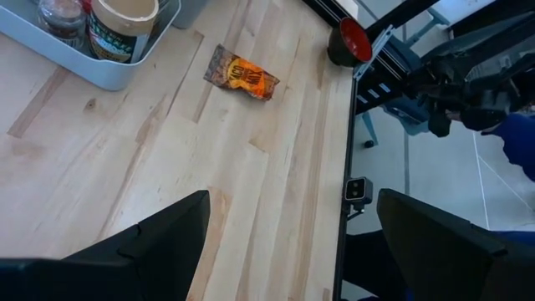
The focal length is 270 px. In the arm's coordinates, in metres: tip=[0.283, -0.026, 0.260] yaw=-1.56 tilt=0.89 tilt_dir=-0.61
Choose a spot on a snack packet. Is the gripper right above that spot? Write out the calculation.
Snack packet: pixel (232, 73)
Going straight down, the gripper lands at: (145, 230)
Error right in the image ≈ 0.101 m
Error up in the image ≈ 0.259 m
Image right, in the arm's axes = (cos(yaw), sin(yaw)) = (cos(-1.56), sin(-1.56)) = (0.011, -1.000)
Image up, in the arm's axes = (-sin(yaw), cos(yaw)) = (1.000, 0.011)
Move = error right · image right + error up · image up = 0.101 · (0.011, -1.000) + 0.259 · (1.000, 0.011) = (0.260, -0.098) m
Goal = tip + move = (0.283, -0.026) + (0.260, -0.098) = (0.543, -0.124) m
Length of the move = √(0.260² + (-0.098)²) = 0.278 m
Lined up (within 0.02 m)? 0.278 ≥ 0.02, so no
